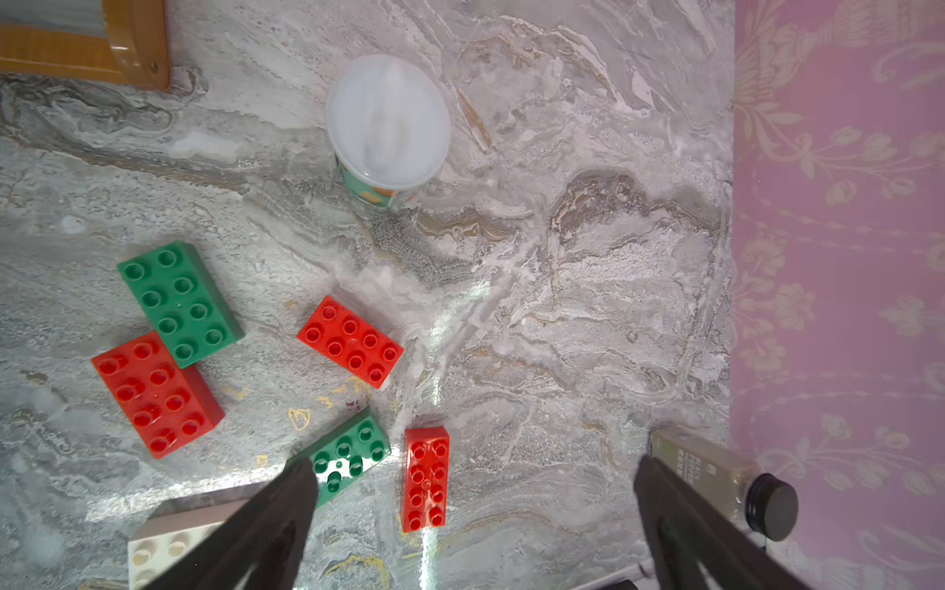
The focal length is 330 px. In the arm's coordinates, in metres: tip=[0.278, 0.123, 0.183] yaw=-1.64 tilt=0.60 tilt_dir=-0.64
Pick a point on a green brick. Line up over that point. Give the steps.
Green brick: at (353, 450)
Going straight down, the gripper lands at: (398, 366)
Offset right in the picture ≈ -0.032 m
Offset up in the picture ≈ -0.049 m
Picture right, in the arm's axes = (cos(yaw), sin(yaw)) = (cos(-1.64), sin(-1.64)) = (-0.069, -0.998)
Picture up, in the arm's axes = (-sin(yaw), cos(yaw)) = (0.998, -0.069)
Move = offset right * picture right + offset up * picture up = -0.032 * (-0.069, -0.998) + (-0.049) * (0.998, -0.069) = (-0.047, 0.035) m
New position = tip + move = (0.278, 0.123) + (-0.047, 0.035) = (0.231, 0.158) m
Length of the move = sqrt((-0.047)^2 + 0.035^2) = 0.059 m
Lined up to begin with (within 0.02 m)? 0.059 >= 0.02, so no
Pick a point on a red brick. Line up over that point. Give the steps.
Red brick: at (426, 481)
Going straight down, the gripper lands at: (398, 366)
Offset right in the picture ≈ 0.019 m
Offset up in the picture ≈ -0.077 m
Picture right, in the arm's axes = (cos(yaw), sin(yaw)) = (cos(-1.64), sin(-1.64)) = (-0.069, -0.998)
Picture up, in the arm's axes = (-sin(yaw), cos(yaw)) = (0.998, -0.069)
Move = offset right * picture right + offset up * picture up = 0.019 * (-0.069, -0.998) + (-0.077) * (0.998, -0.069) = (-0.078, -0.014) m
New position = tip + move = (0.278, 0.123) + (-0.078, -0.014) = (0.200, 0.109) m
Length of the move = sqrt((-0.078)^2 + (-0.014)^2) = 0.079 m
Lined up to begin with (within 0.02 m)? 0.079 >= 0.02, so no
